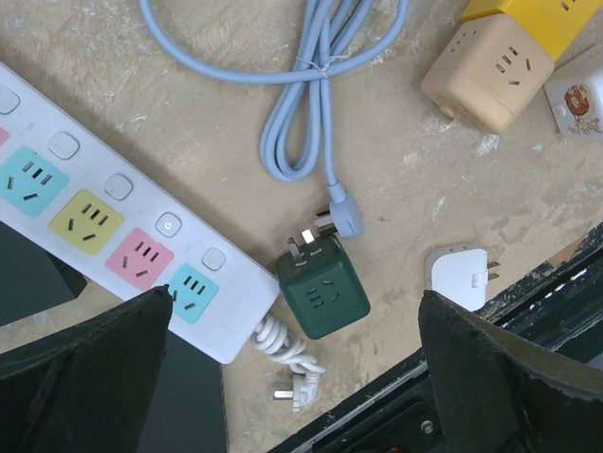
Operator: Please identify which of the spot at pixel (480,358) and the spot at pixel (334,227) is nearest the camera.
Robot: The spot at pixel (480,358)
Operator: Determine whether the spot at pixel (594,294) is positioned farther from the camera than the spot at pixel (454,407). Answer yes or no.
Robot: Yes
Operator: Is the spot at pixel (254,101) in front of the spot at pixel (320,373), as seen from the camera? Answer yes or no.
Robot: Yes
